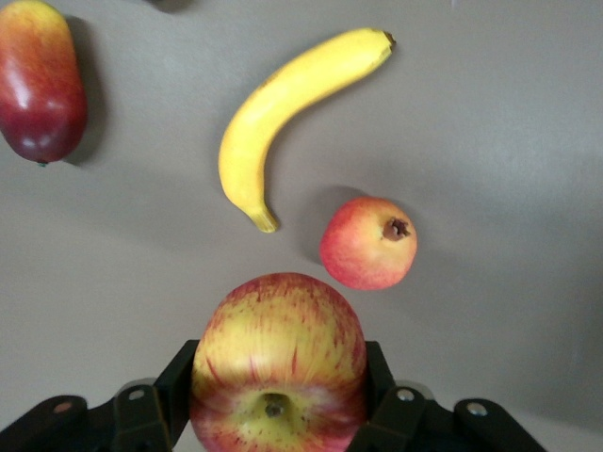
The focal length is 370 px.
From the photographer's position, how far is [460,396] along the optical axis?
1.291ft

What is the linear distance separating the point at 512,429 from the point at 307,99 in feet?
0.81

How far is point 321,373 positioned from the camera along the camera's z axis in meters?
0.12

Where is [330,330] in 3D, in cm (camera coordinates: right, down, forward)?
(0.9, 3.4, 12.5)

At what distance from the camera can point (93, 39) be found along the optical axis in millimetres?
310

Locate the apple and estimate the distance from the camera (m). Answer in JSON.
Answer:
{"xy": [278, 362], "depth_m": 0.116}

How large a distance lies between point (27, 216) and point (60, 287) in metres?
0.08

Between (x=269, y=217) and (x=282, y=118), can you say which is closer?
(x=282, y=118)

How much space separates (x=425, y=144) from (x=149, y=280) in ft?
0.98

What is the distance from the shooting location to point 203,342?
0.13 m

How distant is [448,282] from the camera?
14.06 inches

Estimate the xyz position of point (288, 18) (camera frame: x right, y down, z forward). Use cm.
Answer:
(-1.3, -17.4, 29.8)

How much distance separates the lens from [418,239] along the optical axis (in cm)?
34.6

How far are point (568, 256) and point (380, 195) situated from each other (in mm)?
190

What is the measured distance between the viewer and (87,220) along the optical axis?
35.8 cm

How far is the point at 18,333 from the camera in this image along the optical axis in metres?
0.40

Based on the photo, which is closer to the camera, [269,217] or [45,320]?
[269,217]

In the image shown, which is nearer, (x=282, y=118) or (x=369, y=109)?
(x=282, y=118)
